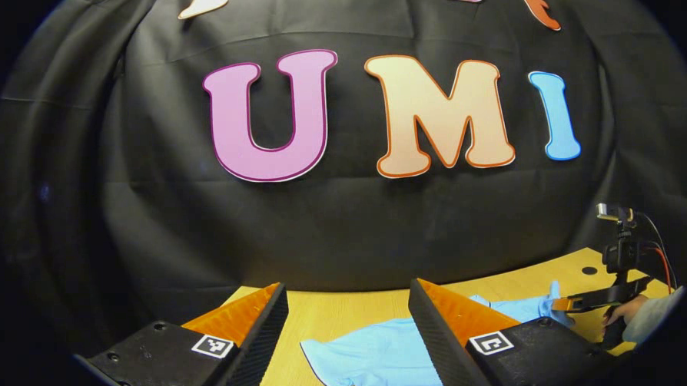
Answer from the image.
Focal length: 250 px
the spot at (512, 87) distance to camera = 17 in
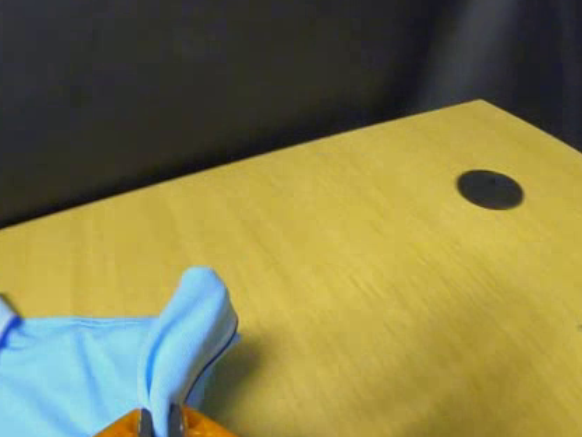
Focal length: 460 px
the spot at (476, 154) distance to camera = 15 in
